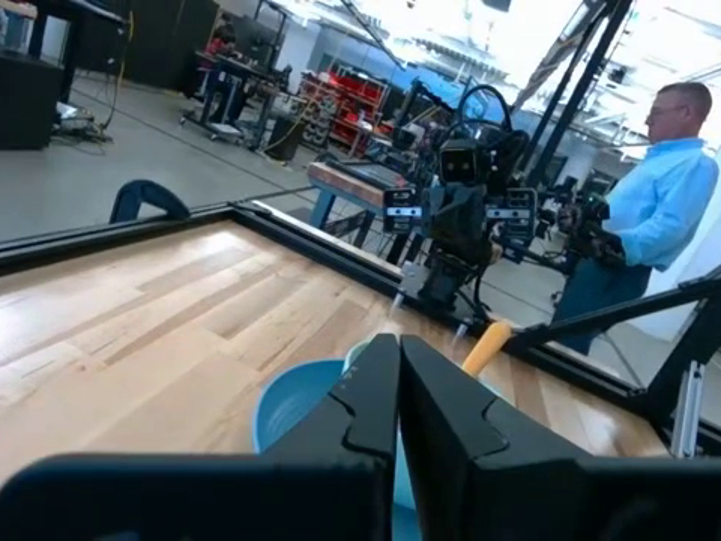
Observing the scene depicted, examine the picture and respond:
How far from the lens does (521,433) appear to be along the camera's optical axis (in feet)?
0.21

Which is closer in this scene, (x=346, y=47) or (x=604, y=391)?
(x=604, y=391)

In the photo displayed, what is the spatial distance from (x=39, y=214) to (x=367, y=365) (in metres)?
3.02

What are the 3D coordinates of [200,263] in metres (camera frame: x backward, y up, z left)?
(-0.609, 0.008, 0.200)

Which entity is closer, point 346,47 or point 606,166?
point 606,166

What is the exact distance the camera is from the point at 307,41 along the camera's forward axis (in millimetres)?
4949

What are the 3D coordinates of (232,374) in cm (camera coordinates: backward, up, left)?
(-42.5, -9.1, 11.2)

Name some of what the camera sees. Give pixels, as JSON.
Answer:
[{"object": "light blue shirt", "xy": [646, 196]}]

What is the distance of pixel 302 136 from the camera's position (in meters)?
5.03

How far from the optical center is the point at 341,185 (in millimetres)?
1866

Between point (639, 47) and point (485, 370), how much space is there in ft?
15.94

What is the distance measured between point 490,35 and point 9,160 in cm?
403.4

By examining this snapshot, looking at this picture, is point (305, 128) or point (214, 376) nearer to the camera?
point (214, 376)

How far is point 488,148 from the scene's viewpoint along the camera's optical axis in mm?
586

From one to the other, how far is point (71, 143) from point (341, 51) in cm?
264.3

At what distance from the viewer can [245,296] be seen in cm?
57.3

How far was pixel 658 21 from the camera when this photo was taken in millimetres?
4246

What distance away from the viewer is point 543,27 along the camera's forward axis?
4397 mm
